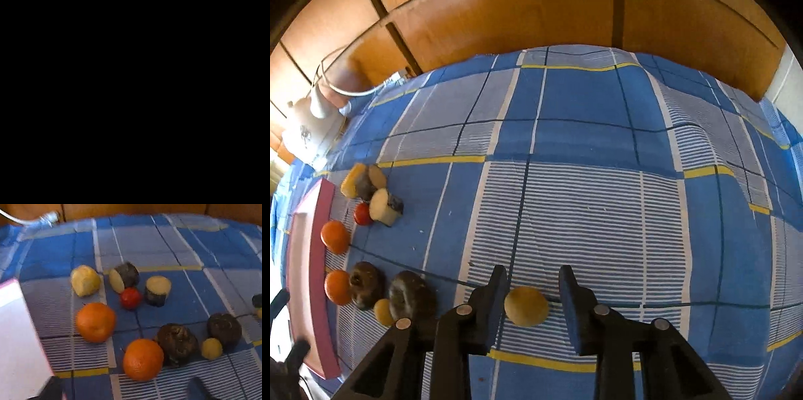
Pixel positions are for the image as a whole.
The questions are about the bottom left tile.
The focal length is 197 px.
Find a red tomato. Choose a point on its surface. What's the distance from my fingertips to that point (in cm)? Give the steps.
Where the fingertips would meet: pixel (124, 376), depth: about 13.1 cm
Red tomato: pixel (130, 298), depth: about 23.3 cm
Ahead = object depth - fingertip depth = 23.3 - 13.1 = 10.2 cm
Right of the fingertips: about 0.7 cm
Down from the fingertips: about -6.7 cm
Total distance = sqrt(ahead^2 + right^2 + down^2) = sqrt(10.2^2 + 0.7^2 + (-6.7)^2) = 12.2 cm
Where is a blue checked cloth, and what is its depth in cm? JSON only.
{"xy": [190, 256], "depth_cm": 32.5}
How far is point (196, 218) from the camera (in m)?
0.44
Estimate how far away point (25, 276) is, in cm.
27.8
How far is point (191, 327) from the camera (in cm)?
23.1
